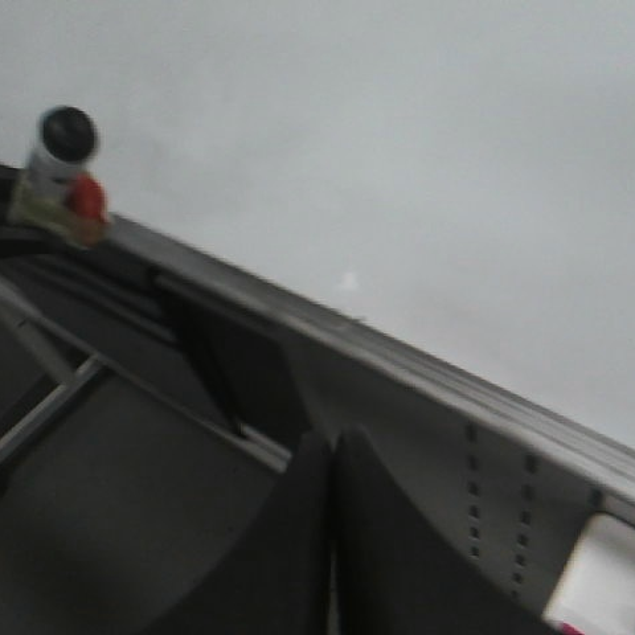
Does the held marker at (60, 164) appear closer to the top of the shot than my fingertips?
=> yes
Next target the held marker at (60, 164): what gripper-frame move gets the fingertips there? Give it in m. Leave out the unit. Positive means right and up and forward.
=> [-0.081, 0.042, 0.099]
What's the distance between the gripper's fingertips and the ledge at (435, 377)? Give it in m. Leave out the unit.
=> 0.179
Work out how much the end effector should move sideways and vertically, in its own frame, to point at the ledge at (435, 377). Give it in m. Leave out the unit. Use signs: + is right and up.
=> [0.046, -0.062]
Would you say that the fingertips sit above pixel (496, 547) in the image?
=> yes
